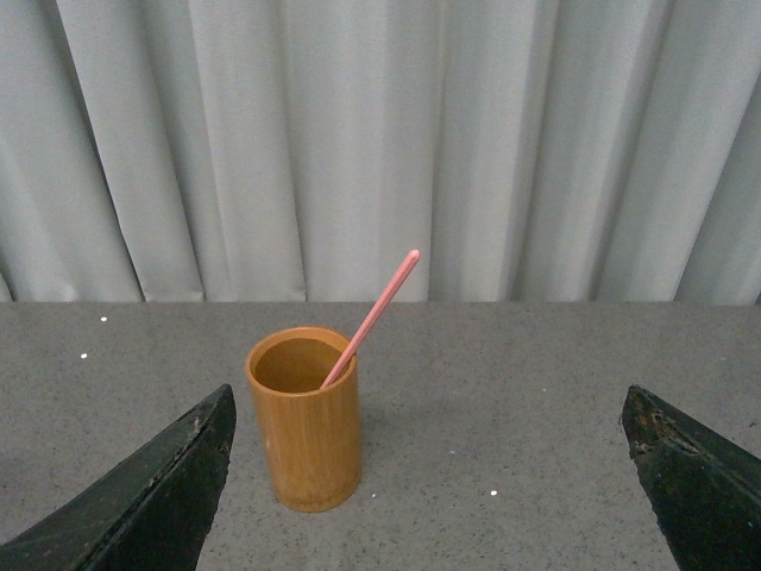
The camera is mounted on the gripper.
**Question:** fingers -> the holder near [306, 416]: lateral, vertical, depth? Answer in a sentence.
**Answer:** Travel 6.0 centimetres to the left, 16.8 centimetres down and 16.3 centimetres forward.

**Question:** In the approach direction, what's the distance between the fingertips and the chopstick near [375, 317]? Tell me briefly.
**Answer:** About 20.3 centimetres.

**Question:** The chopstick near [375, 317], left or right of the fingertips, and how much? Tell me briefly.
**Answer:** About 1.3 centimetres to the left.

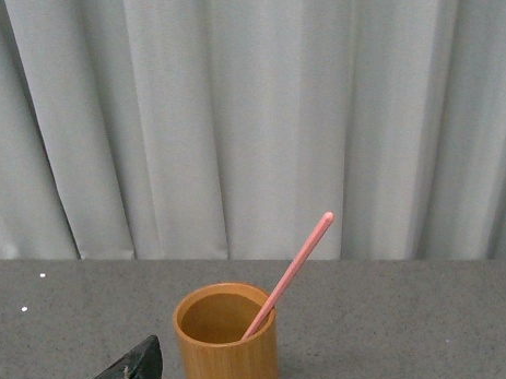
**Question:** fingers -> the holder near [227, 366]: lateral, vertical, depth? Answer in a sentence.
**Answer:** Travel 5.9 centimetres to the left, 16.9 centimetres down and 16.3 centimetres forward.

